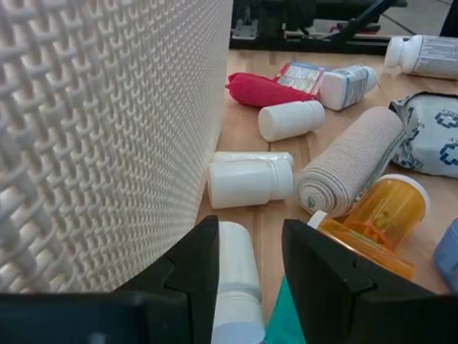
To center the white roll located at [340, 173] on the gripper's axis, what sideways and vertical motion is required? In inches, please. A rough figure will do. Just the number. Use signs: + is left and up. -3, -1
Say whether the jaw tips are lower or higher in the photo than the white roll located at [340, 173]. lower
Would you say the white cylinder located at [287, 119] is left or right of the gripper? right
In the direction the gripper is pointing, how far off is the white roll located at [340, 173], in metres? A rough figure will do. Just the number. 0.13
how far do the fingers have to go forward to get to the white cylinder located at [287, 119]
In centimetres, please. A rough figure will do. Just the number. 23
